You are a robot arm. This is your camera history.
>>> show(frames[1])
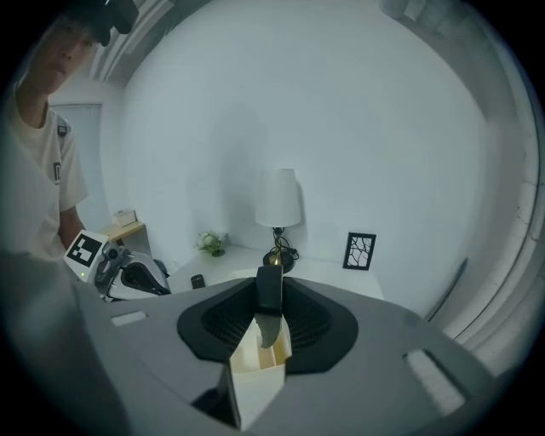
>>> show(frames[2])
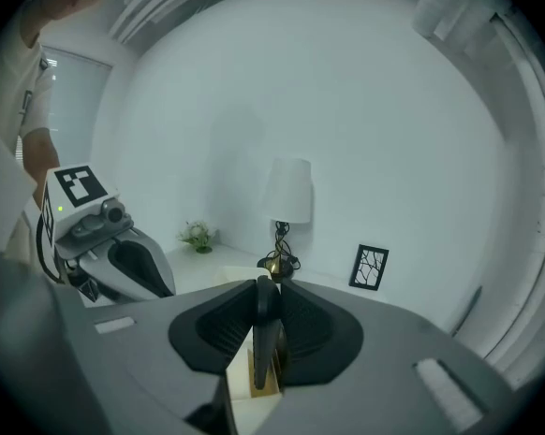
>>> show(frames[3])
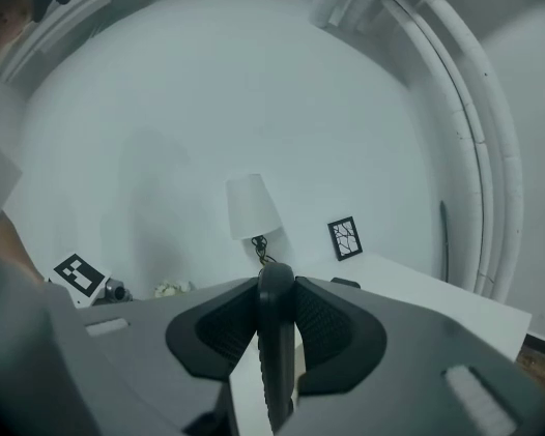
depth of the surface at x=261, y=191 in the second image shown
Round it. 54 cm.
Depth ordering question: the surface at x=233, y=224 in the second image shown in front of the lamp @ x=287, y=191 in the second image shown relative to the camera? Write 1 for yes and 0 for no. 0
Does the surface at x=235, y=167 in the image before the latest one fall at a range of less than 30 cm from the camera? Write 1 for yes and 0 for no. 0
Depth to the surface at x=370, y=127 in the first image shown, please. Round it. 33 cm.
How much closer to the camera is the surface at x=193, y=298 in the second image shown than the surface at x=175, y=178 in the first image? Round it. 62 cm.
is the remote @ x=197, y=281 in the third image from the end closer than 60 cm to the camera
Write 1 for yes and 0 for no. 1
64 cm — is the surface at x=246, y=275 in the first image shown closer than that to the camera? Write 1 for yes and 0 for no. 1
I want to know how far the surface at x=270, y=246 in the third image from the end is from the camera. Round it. 60 cm.
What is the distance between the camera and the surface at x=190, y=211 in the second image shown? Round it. 67 cm.
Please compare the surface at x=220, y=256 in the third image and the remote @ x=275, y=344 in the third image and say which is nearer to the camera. The remote @ x=275, y=344 in the third image.
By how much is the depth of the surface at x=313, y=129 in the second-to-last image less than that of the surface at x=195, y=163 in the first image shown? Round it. 17 cm.
